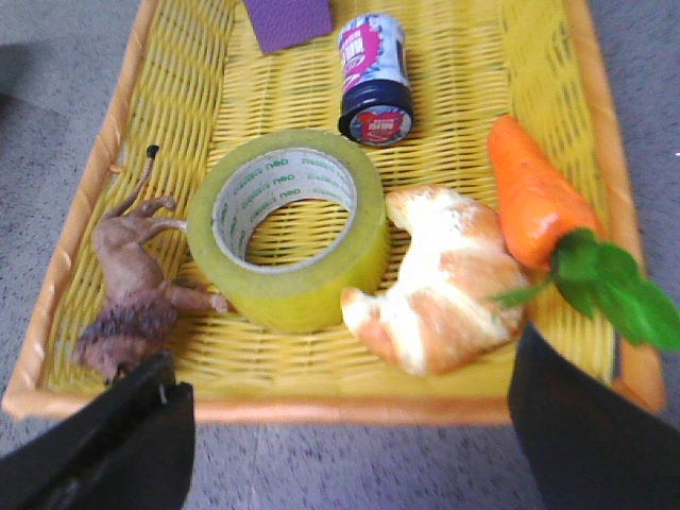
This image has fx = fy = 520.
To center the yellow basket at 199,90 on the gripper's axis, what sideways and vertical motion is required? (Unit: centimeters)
Left: 10.9 cm, then up: 3.9 cm.
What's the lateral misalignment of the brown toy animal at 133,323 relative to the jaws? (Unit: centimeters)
Left: 10.8 cm.
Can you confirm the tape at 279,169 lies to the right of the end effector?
No.
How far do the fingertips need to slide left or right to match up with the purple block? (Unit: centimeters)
Left: 4.5 cm.
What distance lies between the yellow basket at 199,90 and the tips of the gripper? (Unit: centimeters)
33.4 cm.
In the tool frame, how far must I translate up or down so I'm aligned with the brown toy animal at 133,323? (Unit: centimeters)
Down: 6.2 cm.
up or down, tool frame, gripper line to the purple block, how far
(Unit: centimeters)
Up: 8.6 cm.
